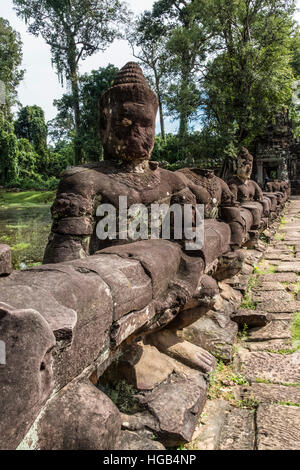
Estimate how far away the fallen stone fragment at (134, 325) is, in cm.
168.3
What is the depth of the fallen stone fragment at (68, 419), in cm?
117.2
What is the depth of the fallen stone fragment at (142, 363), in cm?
218.0
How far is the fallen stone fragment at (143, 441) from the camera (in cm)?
169.9
